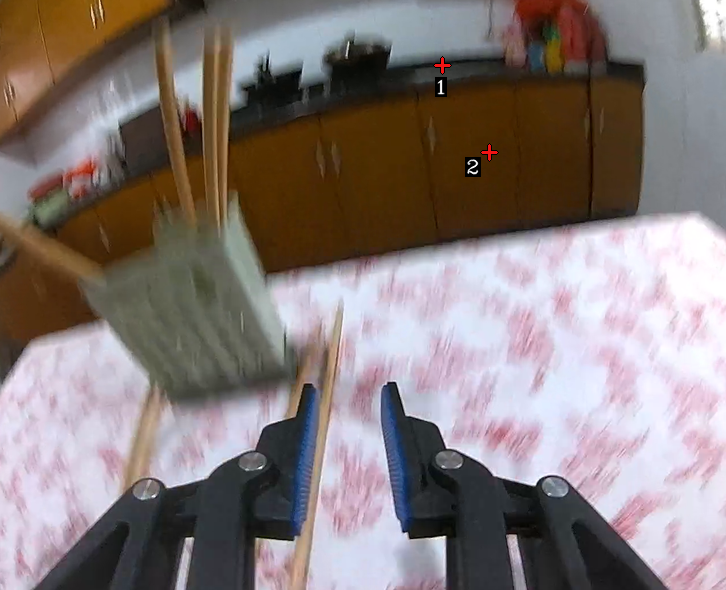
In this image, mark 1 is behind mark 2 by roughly 23.4 centimetres.
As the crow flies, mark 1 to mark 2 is 67.2 centimetres.
